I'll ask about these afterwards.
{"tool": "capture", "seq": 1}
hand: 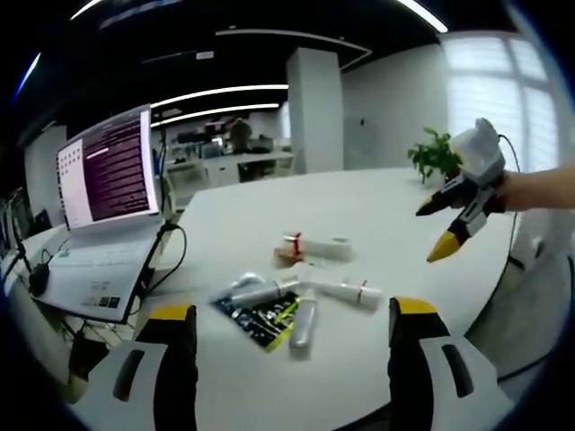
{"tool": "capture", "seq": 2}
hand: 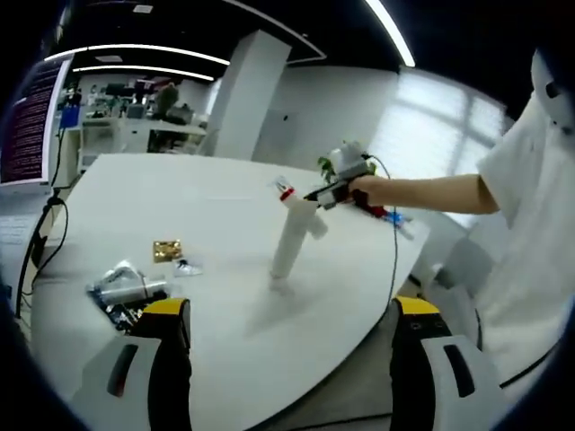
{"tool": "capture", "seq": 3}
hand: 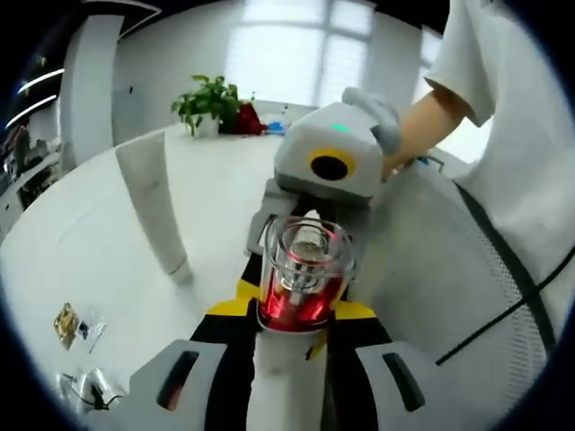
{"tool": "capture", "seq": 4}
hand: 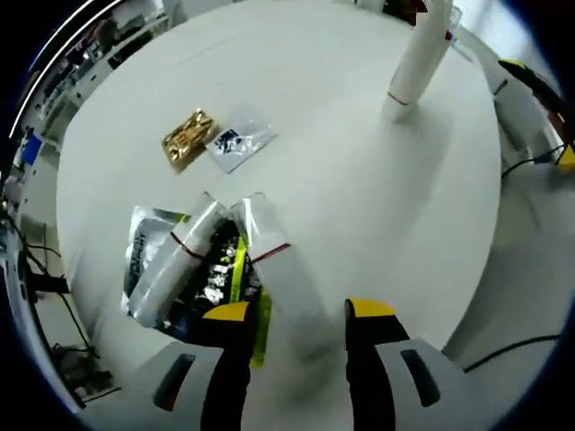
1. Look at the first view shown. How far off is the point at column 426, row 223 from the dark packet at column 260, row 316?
581 millimeters
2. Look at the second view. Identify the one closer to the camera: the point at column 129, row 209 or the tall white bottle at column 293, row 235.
the tall white bottle at column 293, row 235
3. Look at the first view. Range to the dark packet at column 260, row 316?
278 millimeters
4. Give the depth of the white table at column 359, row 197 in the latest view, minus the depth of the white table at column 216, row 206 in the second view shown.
-424 millimeters
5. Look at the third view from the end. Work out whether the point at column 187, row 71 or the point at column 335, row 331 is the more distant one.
the point at column 187, row 71
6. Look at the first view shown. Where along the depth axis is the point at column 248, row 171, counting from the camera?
3577 millimeters
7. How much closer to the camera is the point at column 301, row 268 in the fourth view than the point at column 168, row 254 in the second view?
188 millimeters
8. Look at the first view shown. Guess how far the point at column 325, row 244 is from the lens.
418 millimeters
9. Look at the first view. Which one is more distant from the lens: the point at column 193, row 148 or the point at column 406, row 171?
the point at column 193, row 148
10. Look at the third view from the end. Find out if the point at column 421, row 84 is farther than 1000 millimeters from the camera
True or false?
true
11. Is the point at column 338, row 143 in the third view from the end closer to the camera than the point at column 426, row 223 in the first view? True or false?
false
